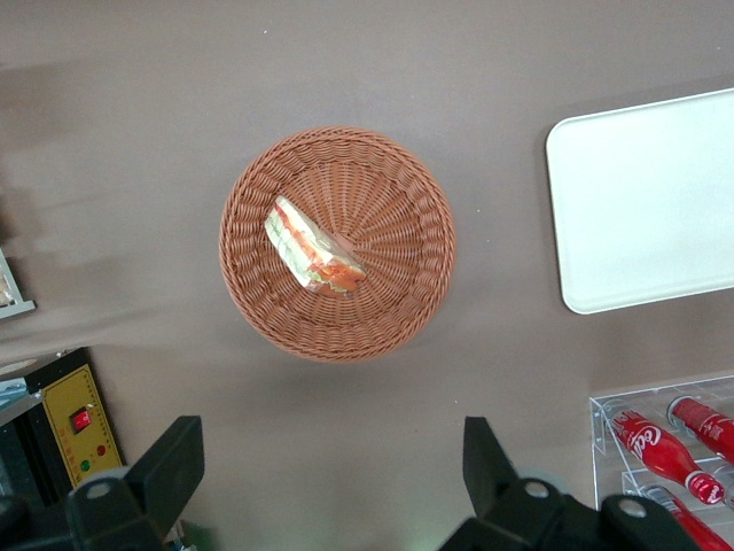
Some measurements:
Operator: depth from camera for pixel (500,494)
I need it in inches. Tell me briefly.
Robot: Measured from the camera, pixel (500,494) is 4.3 inches away.
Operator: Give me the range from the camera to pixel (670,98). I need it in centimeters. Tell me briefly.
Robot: Measured from the camera, pixel (670,98) is 58.0 centimeters away.
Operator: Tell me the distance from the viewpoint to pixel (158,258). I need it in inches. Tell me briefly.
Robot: The estimated depth of pixel (158,258) from the camera is 23.9 inches.
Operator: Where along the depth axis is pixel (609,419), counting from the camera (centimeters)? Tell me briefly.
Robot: From the viewpoint of this photo, pixel (609,419) is 63.3 centimeters away.
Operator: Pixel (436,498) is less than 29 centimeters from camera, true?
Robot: no
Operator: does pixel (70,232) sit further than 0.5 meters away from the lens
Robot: yes
